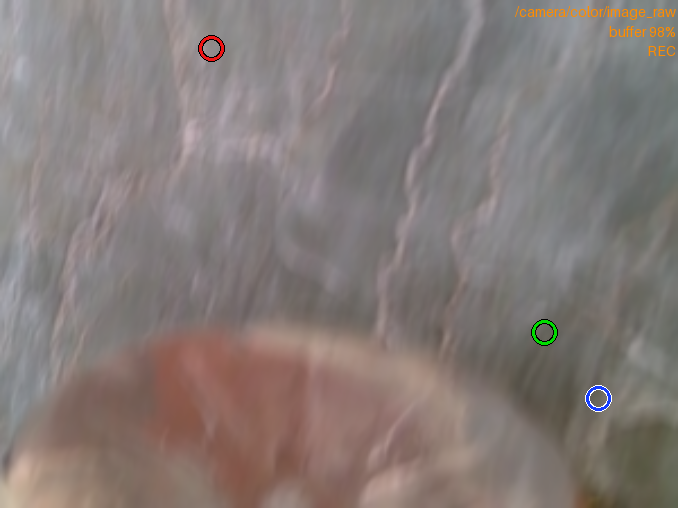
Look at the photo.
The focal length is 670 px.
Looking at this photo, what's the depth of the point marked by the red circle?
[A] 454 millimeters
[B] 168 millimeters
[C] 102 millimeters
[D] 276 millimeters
[C] 102 millimeters
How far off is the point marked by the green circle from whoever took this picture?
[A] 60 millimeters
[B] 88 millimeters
[B] 88 millimeters
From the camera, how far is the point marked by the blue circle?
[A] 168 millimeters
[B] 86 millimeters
[B] 86 millimeters
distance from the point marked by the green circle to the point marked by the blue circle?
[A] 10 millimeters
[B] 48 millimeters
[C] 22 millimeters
[A] 10 millimeters
